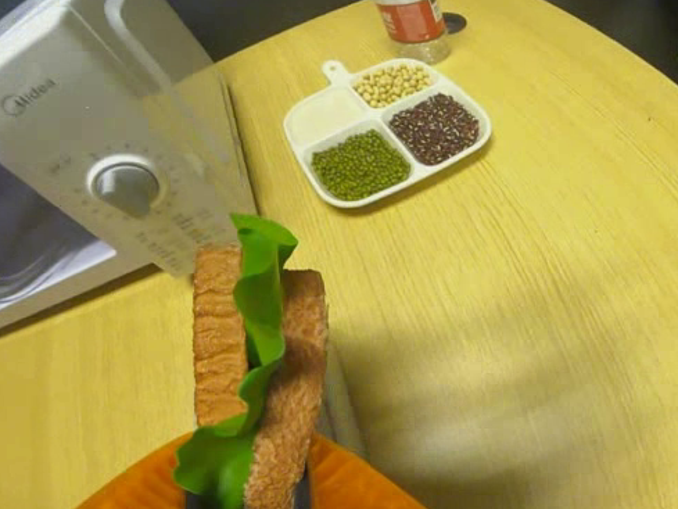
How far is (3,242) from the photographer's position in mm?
360

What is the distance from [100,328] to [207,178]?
21.6 cm

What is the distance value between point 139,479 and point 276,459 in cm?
3.9

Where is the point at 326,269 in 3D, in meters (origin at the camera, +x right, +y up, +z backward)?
(-0.009, -0.013, -0.323)

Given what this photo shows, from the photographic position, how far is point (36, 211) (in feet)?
1.164

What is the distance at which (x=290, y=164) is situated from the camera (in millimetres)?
390

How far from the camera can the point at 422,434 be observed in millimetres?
243

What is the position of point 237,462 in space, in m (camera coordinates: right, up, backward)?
(-0.024, -0.064, -0.106)

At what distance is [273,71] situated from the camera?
477 mm

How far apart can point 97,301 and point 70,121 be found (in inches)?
9.98

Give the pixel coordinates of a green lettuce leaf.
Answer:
(254, 372)

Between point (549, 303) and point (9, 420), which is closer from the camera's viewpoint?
point (549, 303)

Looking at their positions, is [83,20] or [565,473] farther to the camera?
[565,473]

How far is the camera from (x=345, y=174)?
34.8 cm

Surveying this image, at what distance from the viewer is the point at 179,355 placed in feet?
1.071

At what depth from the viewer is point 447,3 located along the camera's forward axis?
17.81 inches

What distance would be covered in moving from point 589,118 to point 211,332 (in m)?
0.350

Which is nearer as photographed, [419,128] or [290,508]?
[290,508]
